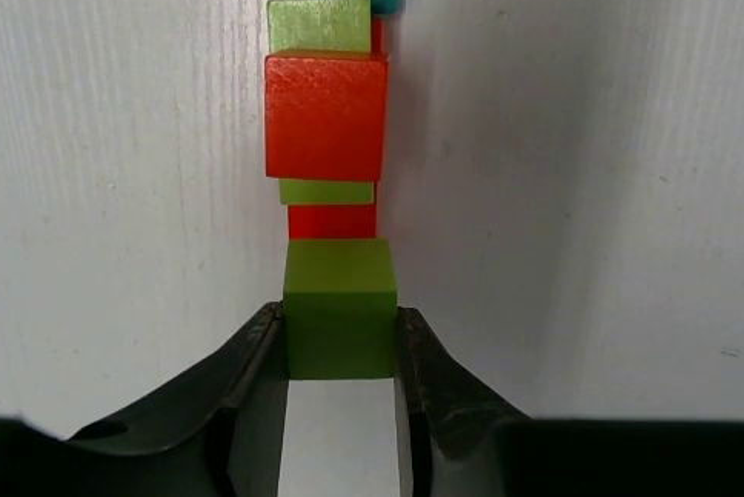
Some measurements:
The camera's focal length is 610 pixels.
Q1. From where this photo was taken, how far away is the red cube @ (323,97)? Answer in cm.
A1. approx. 12.1cm

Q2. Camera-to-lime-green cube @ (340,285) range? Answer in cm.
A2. approx. 13.6cm

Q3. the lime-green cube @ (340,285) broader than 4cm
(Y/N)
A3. N

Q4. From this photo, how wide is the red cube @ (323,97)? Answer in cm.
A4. approx. 2.4cm

